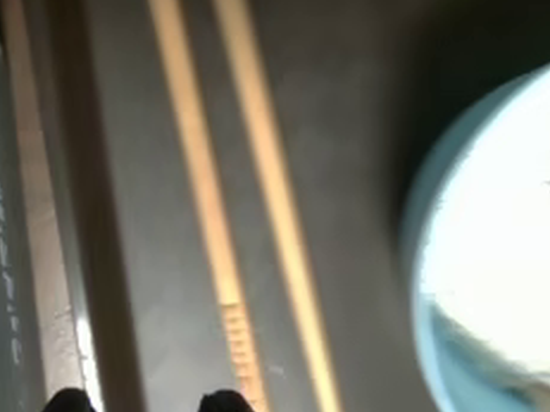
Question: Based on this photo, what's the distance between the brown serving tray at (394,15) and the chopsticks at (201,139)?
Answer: 63mm

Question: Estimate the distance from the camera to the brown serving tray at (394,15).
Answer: 218mm

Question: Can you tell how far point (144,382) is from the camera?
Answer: 229mm

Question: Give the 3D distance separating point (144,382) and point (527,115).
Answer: 129mm

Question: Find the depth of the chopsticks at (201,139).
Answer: 216mm

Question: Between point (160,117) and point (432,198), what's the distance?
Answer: 76mm

